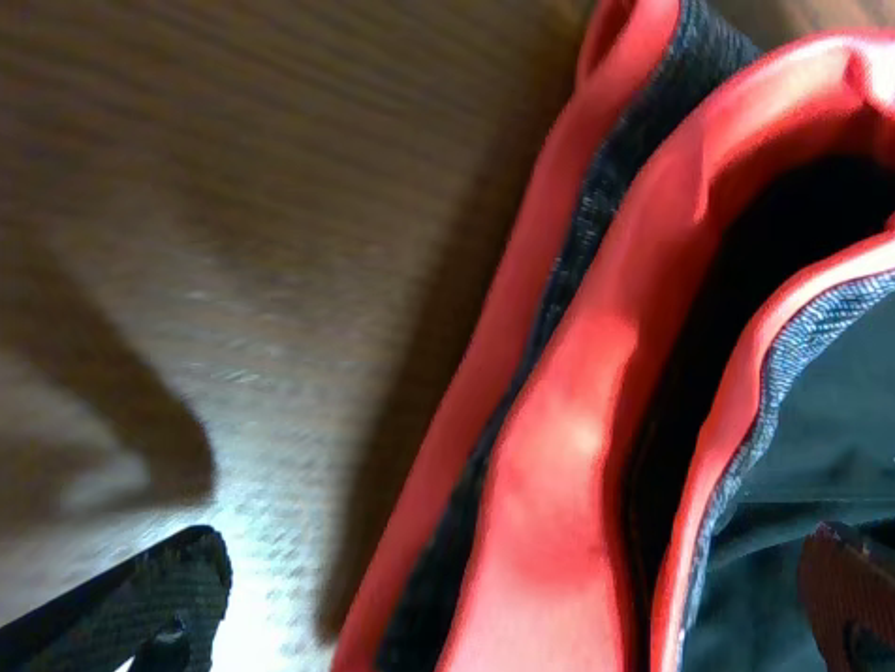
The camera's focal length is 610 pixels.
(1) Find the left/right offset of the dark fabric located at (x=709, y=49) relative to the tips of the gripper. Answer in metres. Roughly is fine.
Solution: Right by 0.03 metres.
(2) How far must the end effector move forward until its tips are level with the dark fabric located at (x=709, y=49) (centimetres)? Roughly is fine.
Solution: 4 centimetres.
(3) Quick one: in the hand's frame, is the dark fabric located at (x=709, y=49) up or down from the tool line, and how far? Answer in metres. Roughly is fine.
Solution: Up by 0.07 metres.
